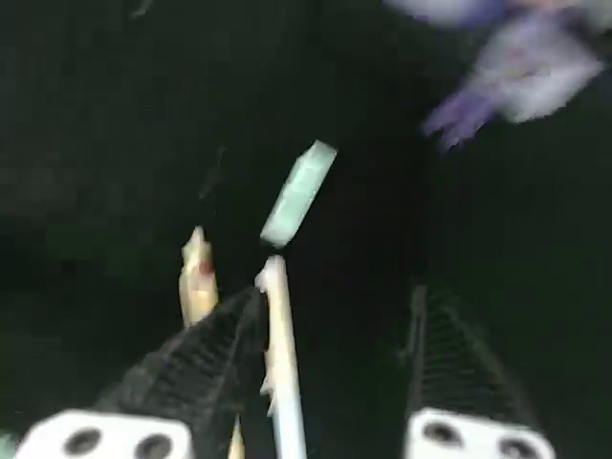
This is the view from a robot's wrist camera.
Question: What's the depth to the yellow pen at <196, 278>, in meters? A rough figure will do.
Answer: 0.24 m

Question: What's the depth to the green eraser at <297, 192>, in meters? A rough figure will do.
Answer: 0.26 m

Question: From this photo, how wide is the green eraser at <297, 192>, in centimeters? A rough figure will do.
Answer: 2 cm

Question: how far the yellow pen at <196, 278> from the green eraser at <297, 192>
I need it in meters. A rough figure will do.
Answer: 0.08 m

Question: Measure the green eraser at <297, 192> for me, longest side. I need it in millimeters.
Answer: 71 mm

